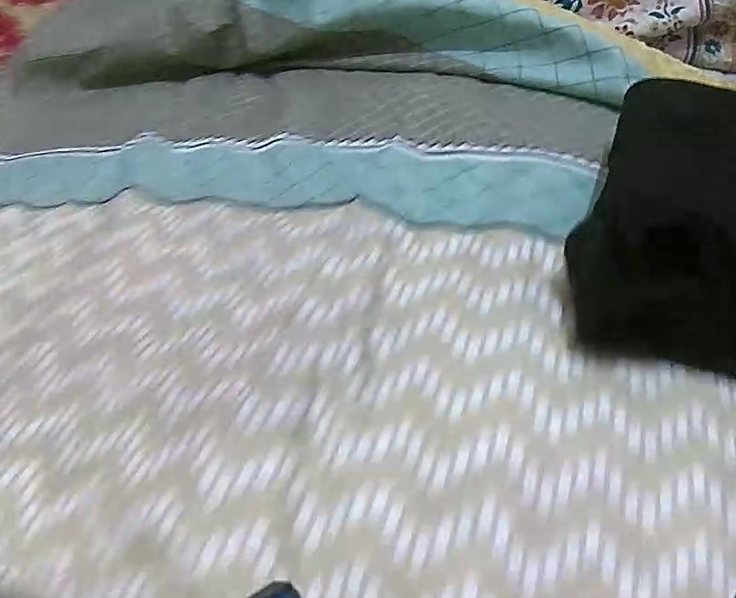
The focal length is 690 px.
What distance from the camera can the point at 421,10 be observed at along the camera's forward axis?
493 mm

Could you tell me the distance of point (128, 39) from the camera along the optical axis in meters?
0.57

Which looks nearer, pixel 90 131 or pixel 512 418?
pixel 512 418

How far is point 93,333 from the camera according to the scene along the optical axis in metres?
0.33

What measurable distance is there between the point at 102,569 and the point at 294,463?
83 millimetres

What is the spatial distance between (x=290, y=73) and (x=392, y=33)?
9.4cm

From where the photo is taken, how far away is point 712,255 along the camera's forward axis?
0.834ft

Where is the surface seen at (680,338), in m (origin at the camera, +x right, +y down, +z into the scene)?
(0.130, 0.014, 0.264)

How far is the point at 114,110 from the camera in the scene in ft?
1.83

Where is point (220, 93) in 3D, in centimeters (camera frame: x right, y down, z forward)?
(-12.9, -17.3, 55.1)

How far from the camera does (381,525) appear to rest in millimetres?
227

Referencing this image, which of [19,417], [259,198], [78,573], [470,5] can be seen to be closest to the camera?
[78,573]

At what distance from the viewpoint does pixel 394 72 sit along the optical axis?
52.1 centimetres

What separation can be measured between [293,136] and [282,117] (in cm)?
3.7

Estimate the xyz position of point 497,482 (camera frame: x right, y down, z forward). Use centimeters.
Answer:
(4.6, 6.5, 23.6)

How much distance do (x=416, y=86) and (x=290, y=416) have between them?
31.1 centimetres

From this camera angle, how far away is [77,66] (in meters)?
0.58

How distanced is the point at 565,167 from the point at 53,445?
1.037ft

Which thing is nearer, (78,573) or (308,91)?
(78,573)

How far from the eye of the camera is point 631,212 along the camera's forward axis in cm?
27.4

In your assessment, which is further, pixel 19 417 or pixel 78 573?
pixel 19 417

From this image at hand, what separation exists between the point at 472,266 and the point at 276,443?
13.6cm

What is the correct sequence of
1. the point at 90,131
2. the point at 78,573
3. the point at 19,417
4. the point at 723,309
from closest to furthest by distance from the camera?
the point at 78,573 → the point at 723,309 → the point at 19,417 → the point at 90,131
